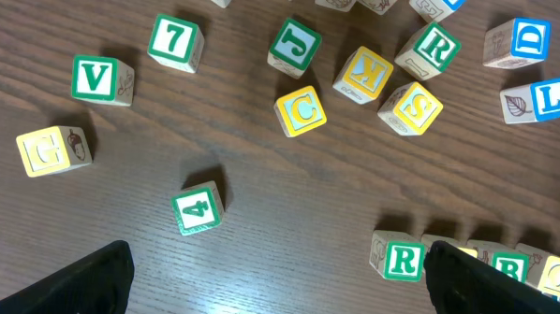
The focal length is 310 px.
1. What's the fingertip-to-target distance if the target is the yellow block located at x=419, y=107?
18.4cm
